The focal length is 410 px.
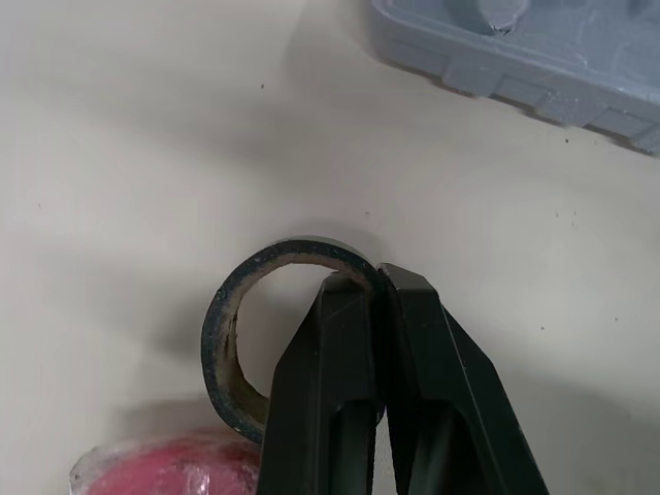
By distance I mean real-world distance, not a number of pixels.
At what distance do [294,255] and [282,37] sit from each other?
7.2 cm

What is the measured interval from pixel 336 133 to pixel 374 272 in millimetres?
46

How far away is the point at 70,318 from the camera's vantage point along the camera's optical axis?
0.340 ft

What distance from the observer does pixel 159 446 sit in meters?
0.09

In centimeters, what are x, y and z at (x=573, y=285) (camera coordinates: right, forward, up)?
(6.3, 10.4, -1.0)

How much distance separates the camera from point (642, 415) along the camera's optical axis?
0.10 meters

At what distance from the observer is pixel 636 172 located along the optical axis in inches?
4.29

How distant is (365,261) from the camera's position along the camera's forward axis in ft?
0.28

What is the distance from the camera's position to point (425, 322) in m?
0.07

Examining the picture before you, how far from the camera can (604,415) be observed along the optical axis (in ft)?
0.32

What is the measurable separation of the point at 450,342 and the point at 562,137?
0.08 metres

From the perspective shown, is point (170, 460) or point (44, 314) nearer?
point (170, 460)

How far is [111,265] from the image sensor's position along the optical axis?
10.6cm

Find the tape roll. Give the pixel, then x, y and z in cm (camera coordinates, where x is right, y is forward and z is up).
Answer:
(230, 328), at (-2.2, 8.8, -1.8)

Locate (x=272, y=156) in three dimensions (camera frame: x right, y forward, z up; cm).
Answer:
(-1.6, 11.1, 2.5)

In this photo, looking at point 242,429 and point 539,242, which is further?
point 539,242

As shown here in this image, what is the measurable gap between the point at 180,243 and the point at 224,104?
4.1 cm
